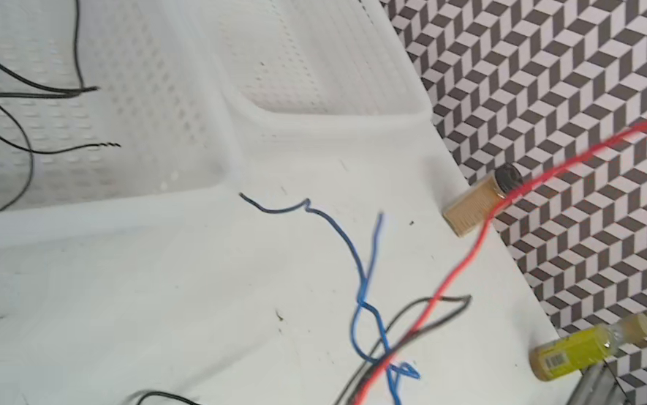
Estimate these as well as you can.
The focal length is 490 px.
Estimate how far from the lens the brown bottle at (477, 201) is. In centimetres, please. Format: JSON
Answer:
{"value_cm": 60.4}
Is the yellow bottle at (585, 353) nearer the camera than point (527, 155) is? Format: JSON
Answer:
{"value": true}
distance camera point (157, 119)
In centimetres, please. Format: JSON
Answer:
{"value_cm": 41.5}
what depth is point (263, 268) at
In centimetres, please. Format: JSON
Answer:
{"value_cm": 46.2}
I'd like to know which is nearer the camera: point (337, 142) or point (158, 349). Format: JSON
Answer:
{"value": "point (158, 349)"}
